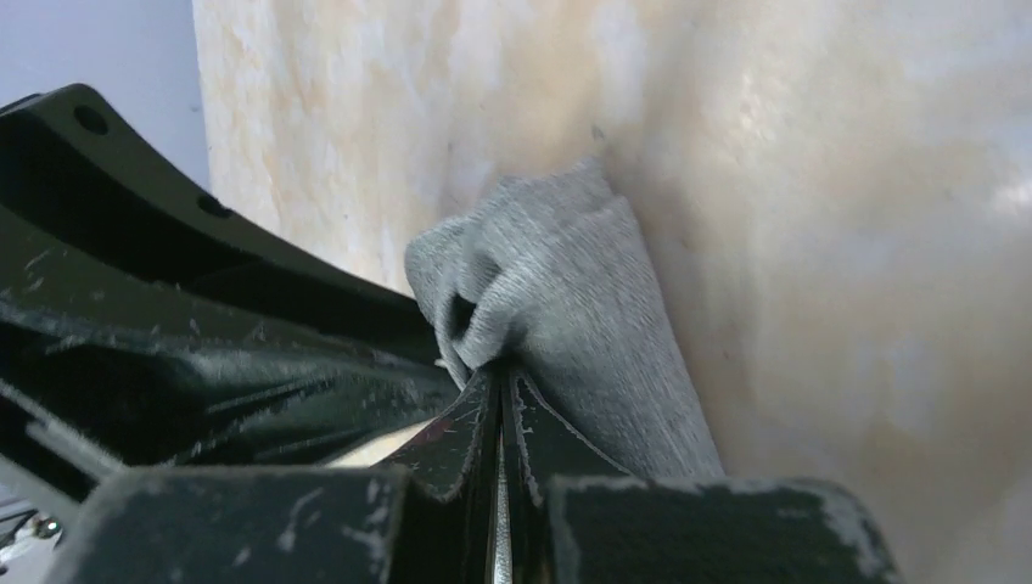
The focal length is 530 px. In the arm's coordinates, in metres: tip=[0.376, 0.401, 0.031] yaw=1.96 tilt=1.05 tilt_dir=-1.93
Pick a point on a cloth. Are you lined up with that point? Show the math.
Cloth: at (532, 279)
Going straight down, the gripper lands at: (502, 368)
Offset right in the picture ~ 0.032 m
Offset up in the picture ~ 0.033 m
Picture right, in the arm's axes = (cos(yaw), sin(yaw)) = (cos(1.96), sin(1.96)) = (-0.379, 0.925)
Picture up, in the arm's axes = (-sin(yaw), cos(yaw)) = (-0.925, -0.379)
Move = offset right * picture right + offset up * picture up = 0.032 * (-0.379, 0.925) + 0.033 * (-0.925, -0.379) = (-0.043, 0.017) m
Target = tip + move = (0.376, 0.401) + (-0.043, 0.017) = (0.333, 0.418) m
Length of the move = sqrt((-0.043)**2 + 0.017**2) = 0.046 m
Lined up (within 0.02 m)? 0.046 >= 0.02, so no
